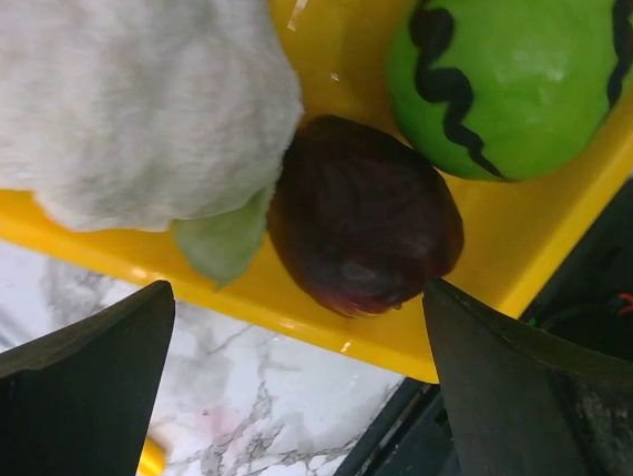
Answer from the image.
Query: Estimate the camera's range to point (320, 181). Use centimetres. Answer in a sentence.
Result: From the look of it, point (320, 181) is 15.8 cm from the camera.
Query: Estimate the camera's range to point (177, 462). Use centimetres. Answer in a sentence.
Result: From the look of it, point (177, 462) is 30.7 cm from the camera.
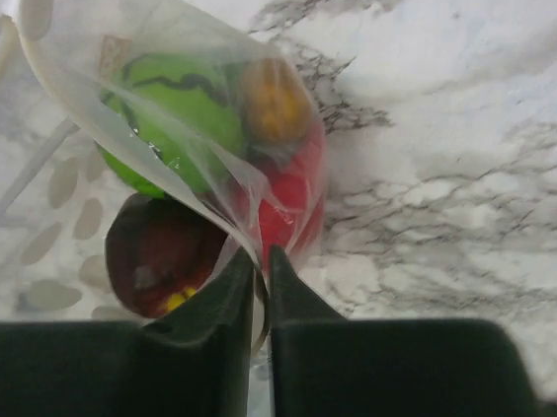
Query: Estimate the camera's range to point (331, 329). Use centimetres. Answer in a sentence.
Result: From the look of it, point (331, 329) is 3.4 cm from the camera.
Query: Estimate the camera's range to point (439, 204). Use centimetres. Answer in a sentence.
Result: From the look of it, point (439, 204) is 27.7 cm from the camera.
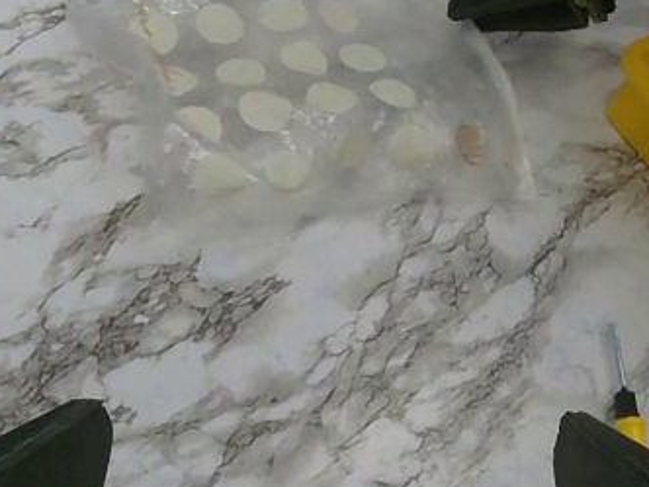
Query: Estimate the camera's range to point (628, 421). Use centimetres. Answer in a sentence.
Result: From the look of it, point (628, 421) is 45.4 cm from the camera.
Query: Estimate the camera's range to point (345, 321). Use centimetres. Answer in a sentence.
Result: From the look of it, point (345, 321) is 47.0 cm from the camera.
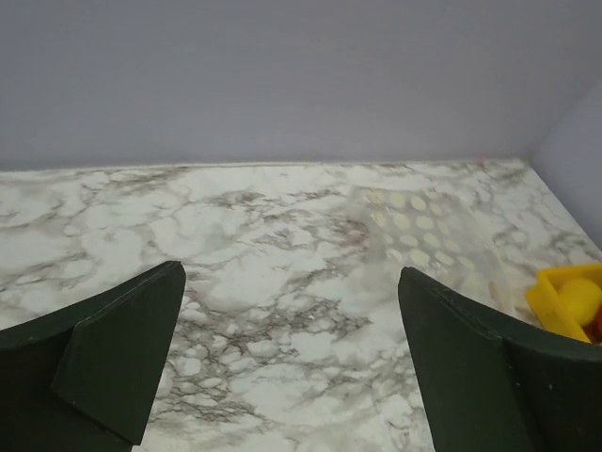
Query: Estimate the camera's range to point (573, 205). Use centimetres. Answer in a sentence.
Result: From the look of it, point (573, 205) is 81.7 cm from the camera.
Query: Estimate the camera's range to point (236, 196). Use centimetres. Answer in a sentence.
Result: From the look of it, point (236, 196) is 63.0 cm from the camera.
